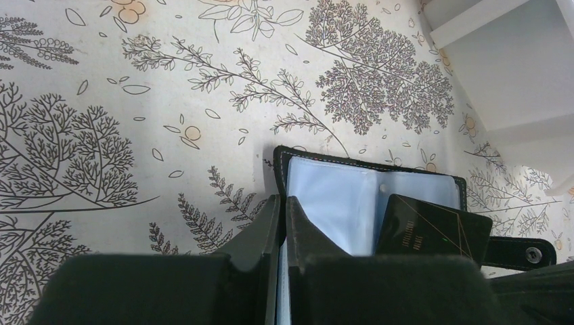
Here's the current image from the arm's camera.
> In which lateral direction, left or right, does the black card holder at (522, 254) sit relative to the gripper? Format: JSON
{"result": "right"}
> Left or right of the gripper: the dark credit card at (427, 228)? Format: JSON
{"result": "right"}
